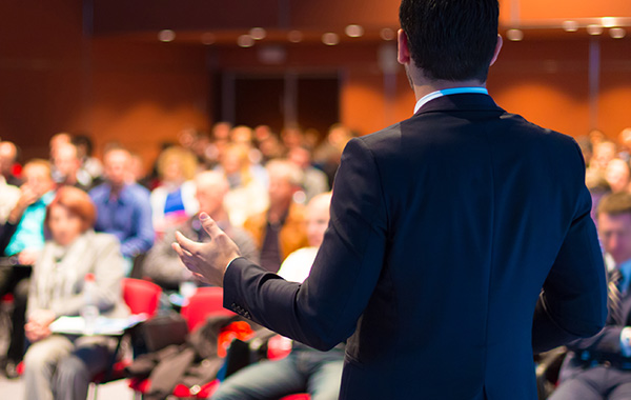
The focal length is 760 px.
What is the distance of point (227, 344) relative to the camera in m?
3.82

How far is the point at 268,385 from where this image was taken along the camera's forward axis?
3236 mm

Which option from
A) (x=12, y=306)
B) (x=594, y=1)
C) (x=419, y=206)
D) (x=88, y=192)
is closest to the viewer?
(x=419, y=206)

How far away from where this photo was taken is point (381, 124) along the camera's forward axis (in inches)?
528

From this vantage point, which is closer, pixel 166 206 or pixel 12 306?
pixel 12 306

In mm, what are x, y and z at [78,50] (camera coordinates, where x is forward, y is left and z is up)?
(10844, 3393, 2144)

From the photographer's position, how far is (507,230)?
4.10ft

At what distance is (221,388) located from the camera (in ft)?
10.8

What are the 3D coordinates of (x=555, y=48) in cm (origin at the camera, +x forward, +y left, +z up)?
(1268, -402, 252)

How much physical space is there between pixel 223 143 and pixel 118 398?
568 cm

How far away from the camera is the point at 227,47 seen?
45.9 feet

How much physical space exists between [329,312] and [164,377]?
2549 mm

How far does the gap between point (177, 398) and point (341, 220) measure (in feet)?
8.58

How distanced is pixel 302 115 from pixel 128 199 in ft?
26.8

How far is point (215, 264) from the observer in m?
1.35

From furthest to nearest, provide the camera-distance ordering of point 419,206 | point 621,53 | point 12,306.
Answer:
point 621,53 → point 12,306 → point 419,206

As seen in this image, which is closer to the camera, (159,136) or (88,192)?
(88,192)

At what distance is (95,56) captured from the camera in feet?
36.6

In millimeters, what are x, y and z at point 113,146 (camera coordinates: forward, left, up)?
(8656, 2312, 607)

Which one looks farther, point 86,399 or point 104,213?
point 104,213

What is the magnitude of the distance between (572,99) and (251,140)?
5.69 metres

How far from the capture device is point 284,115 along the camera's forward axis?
1412cm

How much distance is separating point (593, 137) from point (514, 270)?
31.4ft
